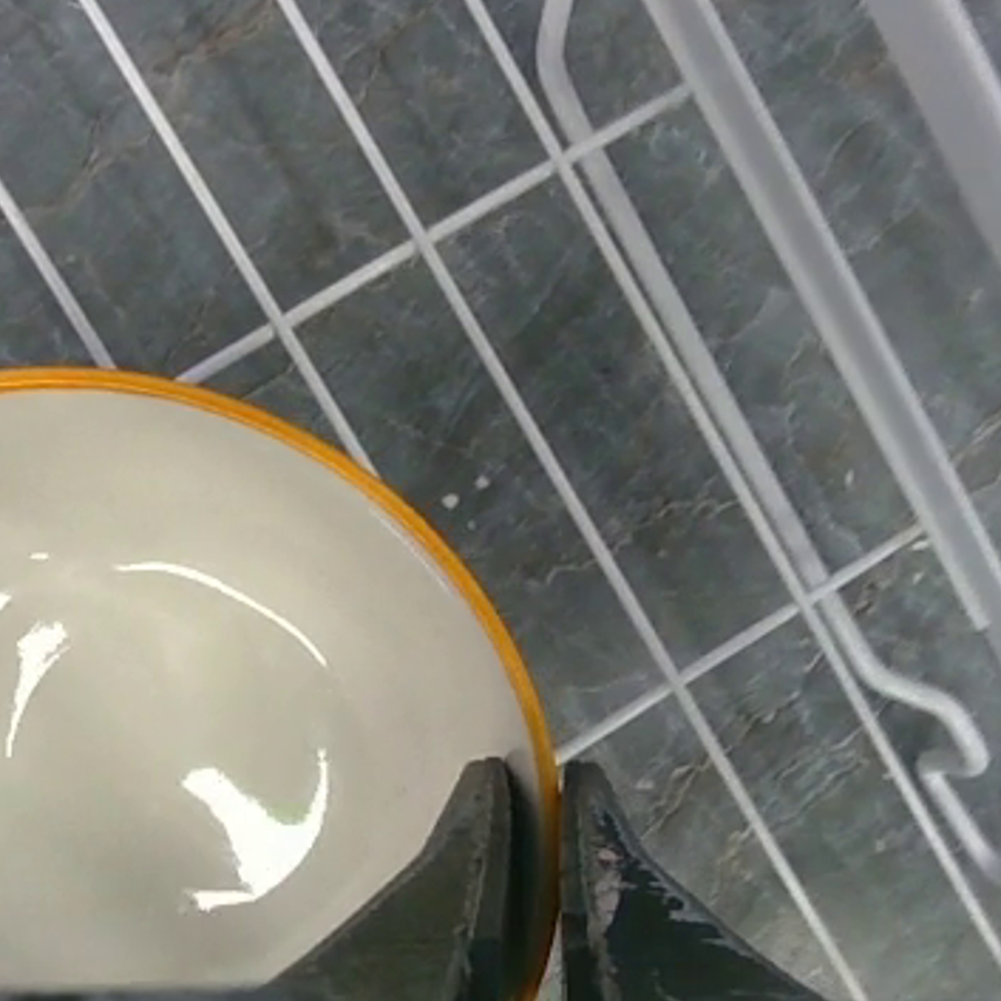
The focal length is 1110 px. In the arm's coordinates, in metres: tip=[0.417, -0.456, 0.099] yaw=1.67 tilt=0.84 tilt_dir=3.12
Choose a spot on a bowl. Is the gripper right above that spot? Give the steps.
Bowl: at (49, 679)
Going straight down, the gripper lands at: (490, 716)
Offset right in the image ≈ -0.065 m
Offset up in the image ≈ 0.014 m
Image right, in the arm's axes = (cos(yaw), sin(yaw)) = (cos(1.67), sin(1.67)) = (-0.099, 0.995)
Image up, in the arm's axes = (-sin(yaw), cos(yaw)) = (-0.995, -0.099)
Move = offset right * image right + offset up * image up = -0.065 * (-0.099, 0.995) + 0.014 * (-0.995, -0.099) = (-0.007, -0.066) m
New position = tip + move = (0.417, -0.456) + (-0.007, -0.066) = (0.410, -0.522) m
Length of the move = sqrt((-0.007)^2 + (-0.066)^2) = 0.066 m
Lined up (within 0.02 m)? 0.066 >= 0.02, so no
